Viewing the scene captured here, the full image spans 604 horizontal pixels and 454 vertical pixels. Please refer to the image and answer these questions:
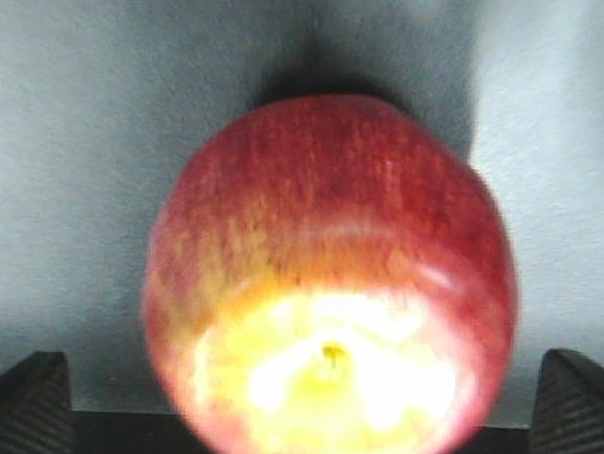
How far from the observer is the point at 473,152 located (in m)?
0.189

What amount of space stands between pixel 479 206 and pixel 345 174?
2.6 centimetres

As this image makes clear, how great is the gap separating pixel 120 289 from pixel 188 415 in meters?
0.093

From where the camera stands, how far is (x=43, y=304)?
232 mm

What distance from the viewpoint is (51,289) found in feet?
0.749

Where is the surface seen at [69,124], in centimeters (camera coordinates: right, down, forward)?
(-6.3, -2.7, 19.6)

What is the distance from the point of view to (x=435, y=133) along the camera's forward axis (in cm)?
18.8

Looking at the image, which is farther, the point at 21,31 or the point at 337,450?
the point at 21,31

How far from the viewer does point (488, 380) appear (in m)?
0.133

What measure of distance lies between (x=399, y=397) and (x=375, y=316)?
0.065 ft

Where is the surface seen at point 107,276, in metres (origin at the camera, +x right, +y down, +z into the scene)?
(-0.060, 0.015, 0.223)

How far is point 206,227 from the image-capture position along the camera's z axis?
13.2 cm

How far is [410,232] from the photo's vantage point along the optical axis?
12.2 centimetres

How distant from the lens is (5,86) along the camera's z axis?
0.191 metres

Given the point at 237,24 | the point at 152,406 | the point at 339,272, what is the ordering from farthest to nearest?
the point at 152,406 → the point at 237,24 → the point at 339,272

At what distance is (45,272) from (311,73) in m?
0.106

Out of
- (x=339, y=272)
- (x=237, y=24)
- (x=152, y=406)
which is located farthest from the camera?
(x=152, y=406)

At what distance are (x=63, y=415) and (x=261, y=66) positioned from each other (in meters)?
0.101

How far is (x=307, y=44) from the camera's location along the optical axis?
177 mm

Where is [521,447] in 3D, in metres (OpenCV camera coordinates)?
(0.071, 0.071, 0.235)

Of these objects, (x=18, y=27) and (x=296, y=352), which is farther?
(x=18, y=27)

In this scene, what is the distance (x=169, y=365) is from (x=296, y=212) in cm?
3.9
